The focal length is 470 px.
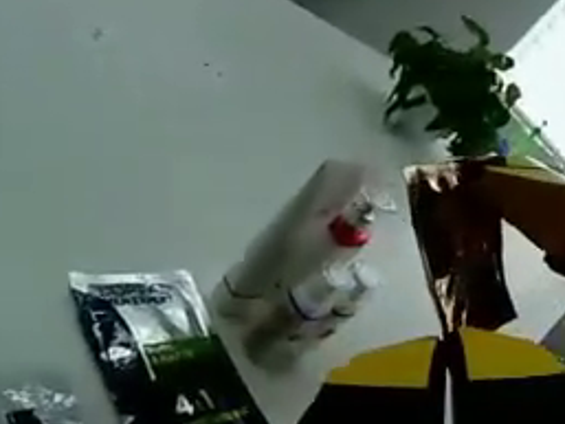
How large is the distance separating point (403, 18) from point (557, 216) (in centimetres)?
298.2

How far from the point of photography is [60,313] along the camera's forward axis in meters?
0.315

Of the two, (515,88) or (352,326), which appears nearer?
(352,326)

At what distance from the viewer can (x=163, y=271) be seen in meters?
0.409

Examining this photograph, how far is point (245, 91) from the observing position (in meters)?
0.743

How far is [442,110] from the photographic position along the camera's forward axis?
101.7 cm

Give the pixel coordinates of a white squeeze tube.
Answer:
(293, 229)

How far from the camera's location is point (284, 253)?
368 mm

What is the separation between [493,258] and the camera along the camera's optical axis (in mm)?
148

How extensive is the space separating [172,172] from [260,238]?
179 millimetres

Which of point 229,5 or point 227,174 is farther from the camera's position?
point 229,5

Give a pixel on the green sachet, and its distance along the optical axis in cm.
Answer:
(170,370), 33.9 cm

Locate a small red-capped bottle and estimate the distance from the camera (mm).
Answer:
(344, 238), 385 mm

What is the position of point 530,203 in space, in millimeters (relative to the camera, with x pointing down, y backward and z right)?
(-1, -141, 83)

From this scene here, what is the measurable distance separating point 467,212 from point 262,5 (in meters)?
1.128

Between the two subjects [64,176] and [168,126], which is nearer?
[64,176]

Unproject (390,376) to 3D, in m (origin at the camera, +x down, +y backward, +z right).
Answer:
(0.034, -0.090, 0.020)

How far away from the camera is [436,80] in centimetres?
102.5

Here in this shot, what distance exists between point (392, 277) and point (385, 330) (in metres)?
0.115

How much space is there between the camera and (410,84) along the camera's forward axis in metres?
1.072
